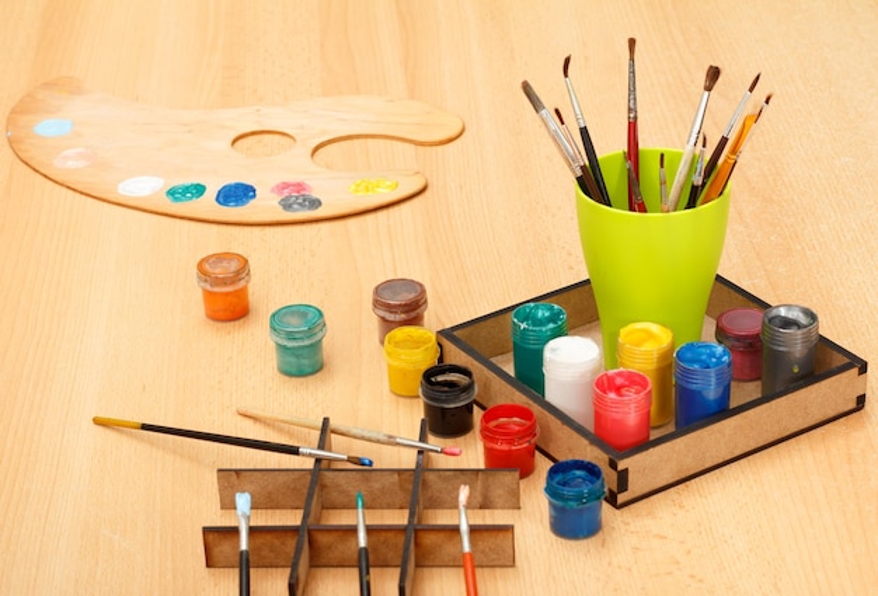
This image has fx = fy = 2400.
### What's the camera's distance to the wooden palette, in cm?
180

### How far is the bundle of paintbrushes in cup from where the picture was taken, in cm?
151

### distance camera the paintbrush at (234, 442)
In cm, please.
143

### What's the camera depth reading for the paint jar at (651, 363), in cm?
143

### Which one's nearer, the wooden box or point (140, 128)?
wooden box

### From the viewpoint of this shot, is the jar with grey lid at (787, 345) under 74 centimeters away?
no

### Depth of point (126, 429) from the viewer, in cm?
147

